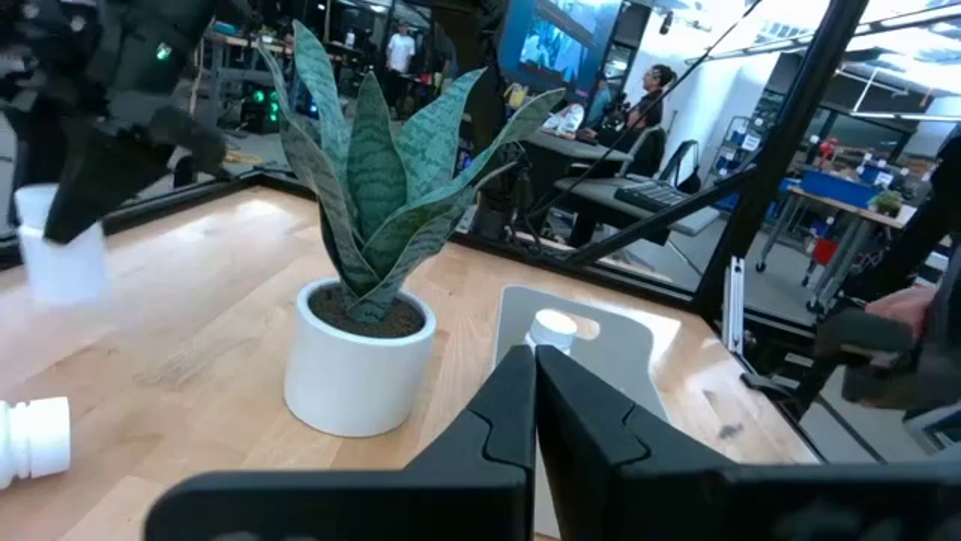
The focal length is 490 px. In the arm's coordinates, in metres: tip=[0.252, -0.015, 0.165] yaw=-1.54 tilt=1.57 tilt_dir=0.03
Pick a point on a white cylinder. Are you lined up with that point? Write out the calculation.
White cylinder: pixel (60, 262)
Going straight down, the gripper lands: below the picture
Gap right in the picture ≈ -0.258 m
Gap up in the picture ≈ 0.195 m
Picture right, in the arm's axes = (cos(yaw), sin(yaw)) = (cos(-1.54), sin(-1.54)) = (0.031, -1.000)
Picture up, in the arm's axes = (-sin(yaw), cos(yaw)) = (1.000, 0.031)
Move = gap right × picture right + gap up × picture up = -0.258 × (0.031, -1.000) + 0.195 × (1.000, 0.031) = (0.187, 0.264) m
New position = tip + move = (0.252, -0.015) + (0.187, 0.264) = (0.439, 0.249) m
Distance to move = √(0.187² + 0.264²) = 0.324 m
Lined up (within 0.02 m)? 0.324 ≥ 0.02, so no
